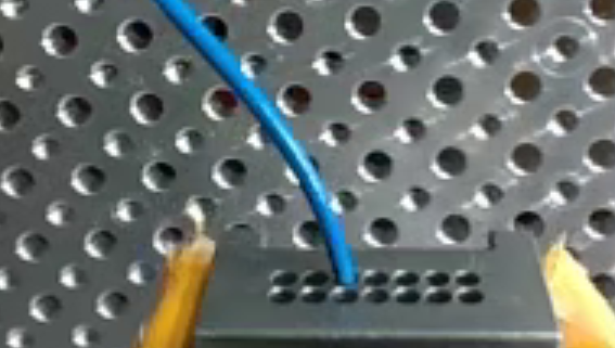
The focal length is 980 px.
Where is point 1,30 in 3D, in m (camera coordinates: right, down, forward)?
(-0.080, -0.038, 0.261)

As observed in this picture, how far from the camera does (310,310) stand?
113 mm

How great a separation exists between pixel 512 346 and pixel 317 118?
0.157m

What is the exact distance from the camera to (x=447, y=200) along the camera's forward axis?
0.264 meters

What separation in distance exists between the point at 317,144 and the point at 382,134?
18mm

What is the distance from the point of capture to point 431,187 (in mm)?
264

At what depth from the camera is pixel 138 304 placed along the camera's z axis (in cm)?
28.9

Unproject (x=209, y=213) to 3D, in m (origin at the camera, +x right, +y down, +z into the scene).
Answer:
(-0.027, 0.011, 0.277)

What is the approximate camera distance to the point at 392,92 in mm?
254

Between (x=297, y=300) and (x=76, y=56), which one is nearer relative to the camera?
(x=297, y=300)

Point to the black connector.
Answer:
(379, 310)

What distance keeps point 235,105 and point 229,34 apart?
0.070 ft

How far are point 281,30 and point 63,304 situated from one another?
10.6 cm

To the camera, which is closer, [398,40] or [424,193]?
[398,40]

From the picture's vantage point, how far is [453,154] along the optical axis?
264mm

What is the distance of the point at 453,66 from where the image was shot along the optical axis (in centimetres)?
24.9

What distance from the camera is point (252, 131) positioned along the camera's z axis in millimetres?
265
